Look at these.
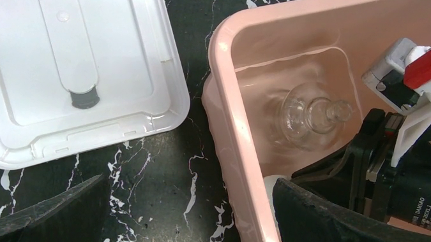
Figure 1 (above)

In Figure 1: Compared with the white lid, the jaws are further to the right in the image.
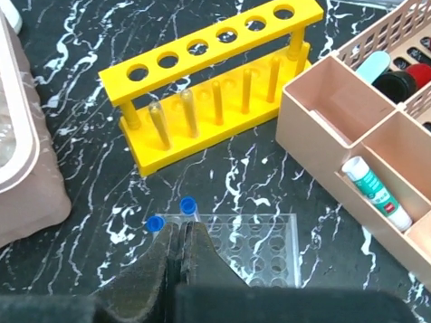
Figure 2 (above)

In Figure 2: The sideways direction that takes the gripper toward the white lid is right.
